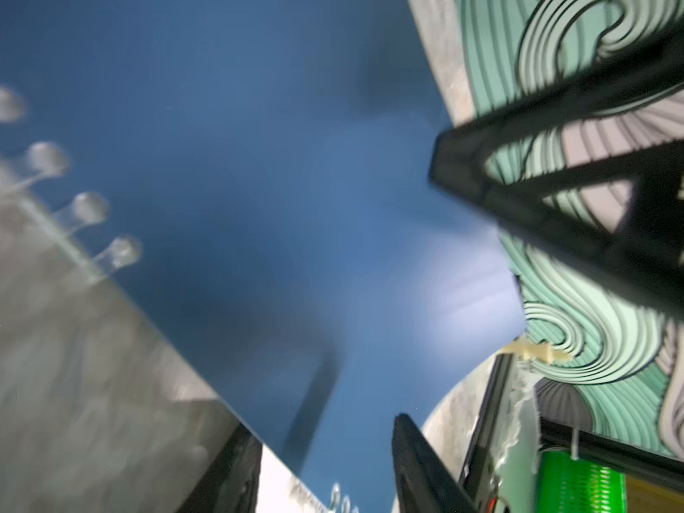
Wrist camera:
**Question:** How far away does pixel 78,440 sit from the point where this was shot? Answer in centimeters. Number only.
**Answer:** 6.2

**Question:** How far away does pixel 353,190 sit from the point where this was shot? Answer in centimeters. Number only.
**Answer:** 11.4

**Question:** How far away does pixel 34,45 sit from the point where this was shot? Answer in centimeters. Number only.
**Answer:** 5.0

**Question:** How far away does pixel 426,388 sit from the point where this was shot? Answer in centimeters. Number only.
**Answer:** 17.3

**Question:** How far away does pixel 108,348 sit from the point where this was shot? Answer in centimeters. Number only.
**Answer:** 6.5

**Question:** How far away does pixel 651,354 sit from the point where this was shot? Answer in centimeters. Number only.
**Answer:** 35.5

